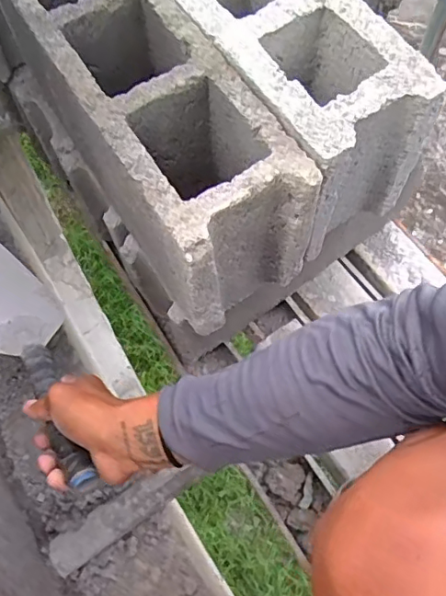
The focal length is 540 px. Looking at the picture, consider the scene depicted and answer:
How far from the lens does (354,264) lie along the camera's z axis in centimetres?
81.1

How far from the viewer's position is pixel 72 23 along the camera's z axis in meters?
0.457

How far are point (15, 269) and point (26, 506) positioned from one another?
308 mm

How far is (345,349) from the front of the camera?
1.283 ft

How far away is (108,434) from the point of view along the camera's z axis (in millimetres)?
441

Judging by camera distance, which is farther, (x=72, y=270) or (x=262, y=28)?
(x=72, y=270)

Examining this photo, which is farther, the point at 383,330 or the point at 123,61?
the point at 123,61

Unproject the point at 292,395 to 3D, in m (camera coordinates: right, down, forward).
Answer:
(0.051, 0.070, 0.399)

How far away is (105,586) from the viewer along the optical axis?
0.710m

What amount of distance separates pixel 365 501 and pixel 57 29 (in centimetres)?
42.7

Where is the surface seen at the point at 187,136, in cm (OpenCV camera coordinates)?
(-3.3, -15.0, 49.4)

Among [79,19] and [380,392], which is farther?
[79,19]

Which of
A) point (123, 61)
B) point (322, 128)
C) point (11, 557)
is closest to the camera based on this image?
point (322, 128)

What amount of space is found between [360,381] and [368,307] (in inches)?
2.16

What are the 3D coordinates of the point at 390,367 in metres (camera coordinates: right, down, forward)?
(0.115, 0.047, 0.375)

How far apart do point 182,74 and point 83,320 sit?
1.628m

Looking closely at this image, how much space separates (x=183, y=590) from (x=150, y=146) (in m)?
0.554

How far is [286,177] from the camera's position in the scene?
40.5cm

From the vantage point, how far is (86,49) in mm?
489

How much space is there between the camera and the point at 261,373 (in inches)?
16.37

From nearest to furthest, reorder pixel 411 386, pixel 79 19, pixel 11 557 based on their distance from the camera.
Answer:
pixel 411 386
pixel 79 19
pixel 11 557

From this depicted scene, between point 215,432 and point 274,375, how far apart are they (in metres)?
0.063

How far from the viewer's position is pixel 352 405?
1.285ft
